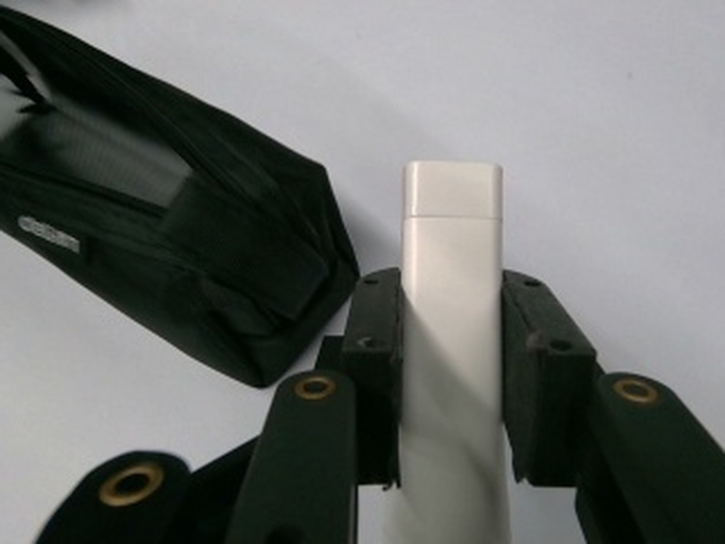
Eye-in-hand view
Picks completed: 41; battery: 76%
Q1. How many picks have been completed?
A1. 41 picks have been completed.

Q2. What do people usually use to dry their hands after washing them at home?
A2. A towel

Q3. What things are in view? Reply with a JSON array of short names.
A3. ["black zip pouch", "long white object with a cap-like end", "gripper jaws", "pale flat surface"]

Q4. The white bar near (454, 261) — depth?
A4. Estimated at 94 millimetres.

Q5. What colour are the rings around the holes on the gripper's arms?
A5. The rings are a brassy gold colour.

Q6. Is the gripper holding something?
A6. Yes, the gripper is holding an object between its jaws.

